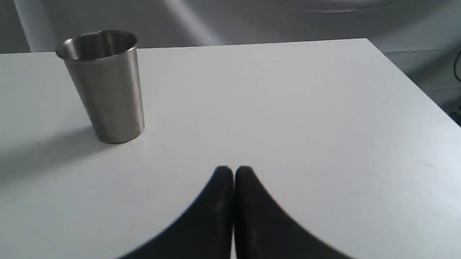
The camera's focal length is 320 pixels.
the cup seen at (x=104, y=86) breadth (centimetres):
7.3
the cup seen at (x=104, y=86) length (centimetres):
14.1
